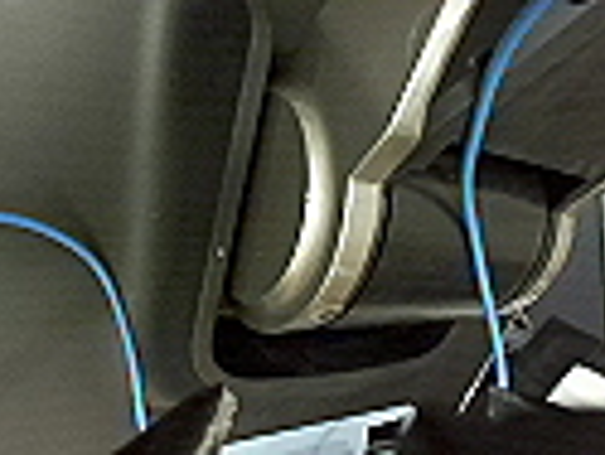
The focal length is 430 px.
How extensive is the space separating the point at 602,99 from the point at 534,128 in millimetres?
27

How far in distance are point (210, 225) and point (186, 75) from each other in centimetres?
6.9

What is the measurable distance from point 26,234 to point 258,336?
14.6 cm

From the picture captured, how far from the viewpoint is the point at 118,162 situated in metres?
0.198

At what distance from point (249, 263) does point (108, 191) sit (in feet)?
0.242

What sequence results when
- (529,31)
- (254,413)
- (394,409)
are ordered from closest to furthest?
(529,31)
(254,413)
(394,409)

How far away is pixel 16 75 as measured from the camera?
17.3 centimetres

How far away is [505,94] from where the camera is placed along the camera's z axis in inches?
5.80

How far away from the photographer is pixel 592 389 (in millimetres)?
752

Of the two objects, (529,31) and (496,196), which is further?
(496,196)

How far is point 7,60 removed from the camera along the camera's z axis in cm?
17.0

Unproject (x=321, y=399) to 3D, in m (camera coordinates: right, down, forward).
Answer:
(0.013, 0.117, 0.292)

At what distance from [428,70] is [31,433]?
0.752ft

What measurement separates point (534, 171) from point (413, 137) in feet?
0.375

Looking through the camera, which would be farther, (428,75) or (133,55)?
(133,55)

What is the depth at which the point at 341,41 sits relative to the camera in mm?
171

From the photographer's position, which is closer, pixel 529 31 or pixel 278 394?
pixel 529 31

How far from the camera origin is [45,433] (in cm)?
19.9

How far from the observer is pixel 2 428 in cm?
18.7

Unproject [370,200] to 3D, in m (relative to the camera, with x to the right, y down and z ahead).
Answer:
(0.025, -0.010, 0.162)

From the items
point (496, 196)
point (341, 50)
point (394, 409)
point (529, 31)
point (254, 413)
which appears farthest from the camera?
point (394, 409)

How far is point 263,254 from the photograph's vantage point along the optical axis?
0.186 metres

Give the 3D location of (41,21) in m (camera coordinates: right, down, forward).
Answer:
(-0.107, -0.084, 0.174)
